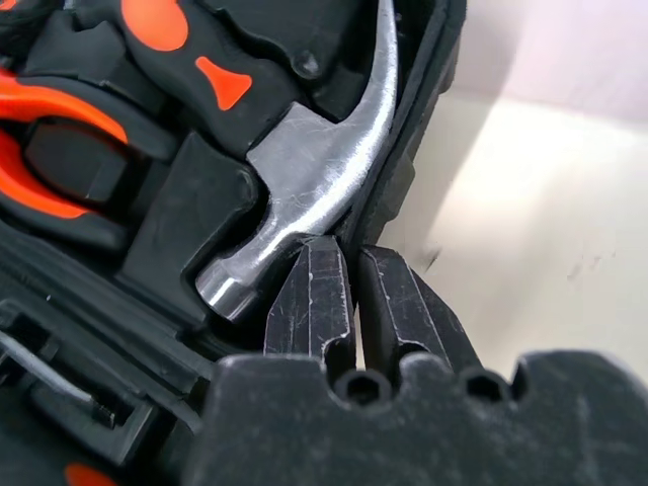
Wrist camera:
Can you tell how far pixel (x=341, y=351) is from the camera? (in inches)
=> It's roughly 2.5 in from the lens.
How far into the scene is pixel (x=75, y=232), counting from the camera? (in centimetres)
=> That's 13.3 cm.
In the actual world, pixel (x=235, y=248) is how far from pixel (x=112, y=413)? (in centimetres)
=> approx 6.9 cm
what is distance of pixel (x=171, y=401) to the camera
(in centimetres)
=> Depth: 12.0 cm.
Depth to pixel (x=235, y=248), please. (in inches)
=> The depth is 4.8 in.
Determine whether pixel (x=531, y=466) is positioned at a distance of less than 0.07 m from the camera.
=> yep
